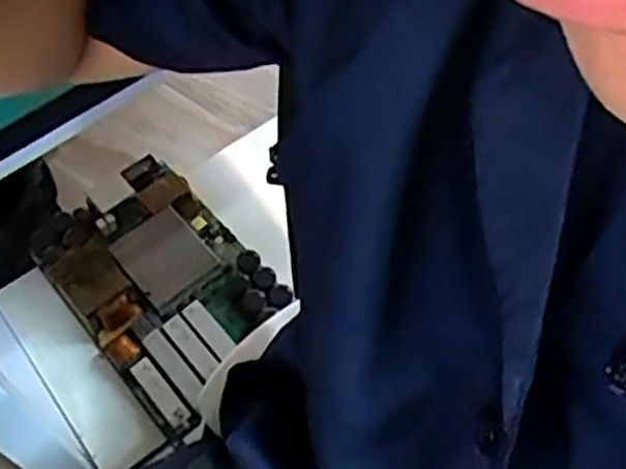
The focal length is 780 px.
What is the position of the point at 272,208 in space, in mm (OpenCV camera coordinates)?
(-54, -35, 1037)

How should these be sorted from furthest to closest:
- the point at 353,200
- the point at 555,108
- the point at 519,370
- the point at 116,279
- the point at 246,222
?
the point at 246,222
the point at 116,279
the point at 353,200
the point at 519,370
the point at 555,108

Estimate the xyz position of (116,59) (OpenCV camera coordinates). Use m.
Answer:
(-0.088, -0.078, 0.345)

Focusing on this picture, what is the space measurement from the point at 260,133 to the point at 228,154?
2.33 inches

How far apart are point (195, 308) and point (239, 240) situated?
0.375 ft

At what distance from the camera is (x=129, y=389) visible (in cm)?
90.9

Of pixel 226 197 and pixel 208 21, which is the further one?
pixel 226 197

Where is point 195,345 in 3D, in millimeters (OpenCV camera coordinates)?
(-138, 130, 902)

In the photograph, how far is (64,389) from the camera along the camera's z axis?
37.54 inches

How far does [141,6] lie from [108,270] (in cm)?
66.2

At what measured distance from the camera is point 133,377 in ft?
2.89

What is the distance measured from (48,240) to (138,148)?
254 mm

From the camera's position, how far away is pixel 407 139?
24.6cm

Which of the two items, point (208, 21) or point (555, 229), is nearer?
point (555, 229)

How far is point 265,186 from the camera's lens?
1.05 meters

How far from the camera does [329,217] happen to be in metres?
0.28

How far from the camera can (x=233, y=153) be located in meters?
1.08

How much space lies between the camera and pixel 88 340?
92.6 cm

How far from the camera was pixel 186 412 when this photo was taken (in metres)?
0.85

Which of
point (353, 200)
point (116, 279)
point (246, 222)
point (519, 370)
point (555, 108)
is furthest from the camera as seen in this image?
point (246, 222)

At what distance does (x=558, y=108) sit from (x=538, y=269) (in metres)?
0.04

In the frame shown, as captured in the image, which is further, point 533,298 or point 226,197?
point 226,197

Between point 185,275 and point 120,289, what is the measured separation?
0.273 ft
